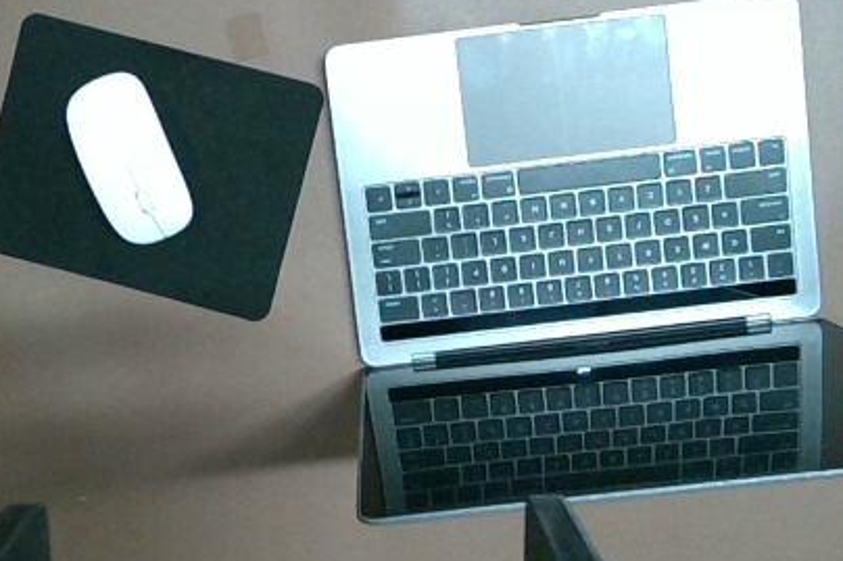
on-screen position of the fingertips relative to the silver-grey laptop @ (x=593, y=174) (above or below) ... Below.
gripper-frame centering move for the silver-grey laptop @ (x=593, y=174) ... Right by 6.8 in, up by 2.2 in.
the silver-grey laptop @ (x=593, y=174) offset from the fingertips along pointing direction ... 14.4 in.
